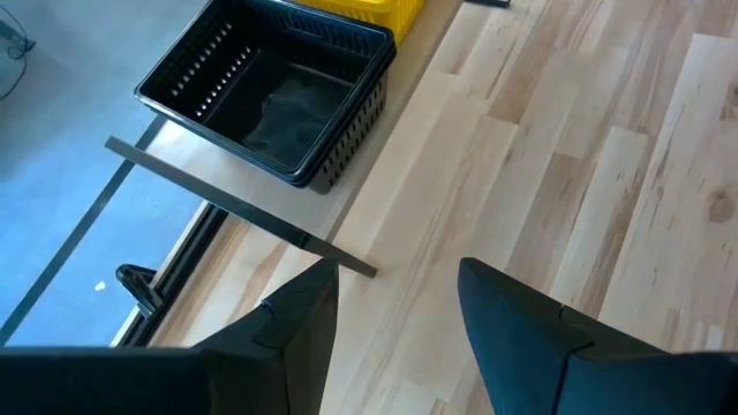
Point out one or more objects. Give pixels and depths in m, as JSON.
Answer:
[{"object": "black basket", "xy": [277, 98], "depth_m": 0.295}]

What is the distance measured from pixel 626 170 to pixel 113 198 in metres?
1.86

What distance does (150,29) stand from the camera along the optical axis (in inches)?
78.43

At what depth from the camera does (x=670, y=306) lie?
0.33 metres

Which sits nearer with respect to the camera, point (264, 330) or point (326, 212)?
point (264, 330)

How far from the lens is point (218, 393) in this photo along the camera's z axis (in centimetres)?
3.6

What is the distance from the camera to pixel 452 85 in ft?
1.50

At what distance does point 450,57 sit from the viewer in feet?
1.56

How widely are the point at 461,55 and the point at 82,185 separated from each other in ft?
6.17

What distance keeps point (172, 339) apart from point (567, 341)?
17.86 inches

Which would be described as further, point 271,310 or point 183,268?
point 183,268

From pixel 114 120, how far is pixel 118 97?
0.14m

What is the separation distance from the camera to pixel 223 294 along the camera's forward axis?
1.385 feet

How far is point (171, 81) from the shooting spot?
0.894 feet

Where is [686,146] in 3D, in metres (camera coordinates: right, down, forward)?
(0.317, -0.064, 0.371)

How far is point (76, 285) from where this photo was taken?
148.9 centimetres

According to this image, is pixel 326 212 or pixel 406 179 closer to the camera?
pixel 326 212

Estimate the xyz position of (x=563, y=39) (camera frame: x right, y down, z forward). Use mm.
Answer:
(232, -207, 448)
